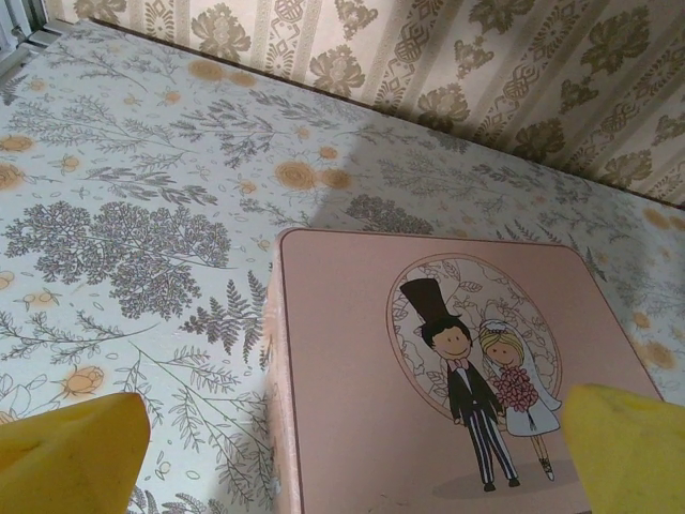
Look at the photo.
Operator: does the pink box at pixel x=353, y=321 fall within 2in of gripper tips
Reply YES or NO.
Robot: NO
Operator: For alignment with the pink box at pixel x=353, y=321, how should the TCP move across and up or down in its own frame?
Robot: 0.1in to the right and 2.5in down
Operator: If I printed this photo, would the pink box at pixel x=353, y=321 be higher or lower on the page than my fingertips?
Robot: higher
